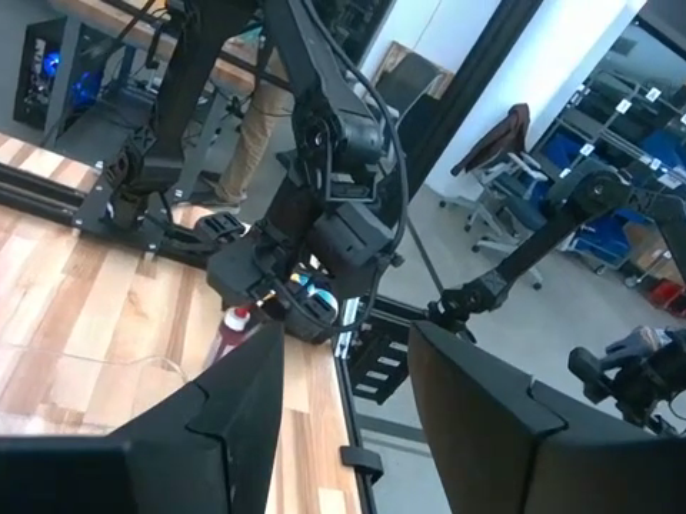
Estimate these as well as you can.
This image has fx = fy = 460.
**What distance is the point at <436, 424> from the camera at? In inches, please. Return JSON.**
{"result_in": 3.6}

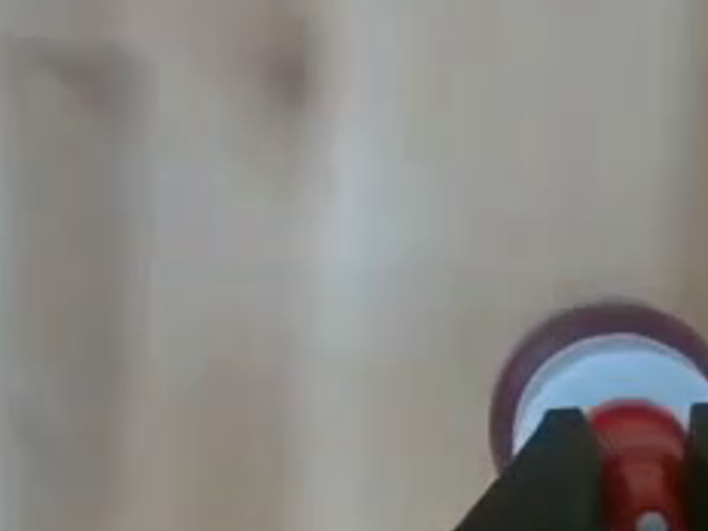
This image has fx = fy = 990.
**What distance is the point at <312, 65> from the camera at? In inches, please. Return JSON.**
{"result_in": 9.8}

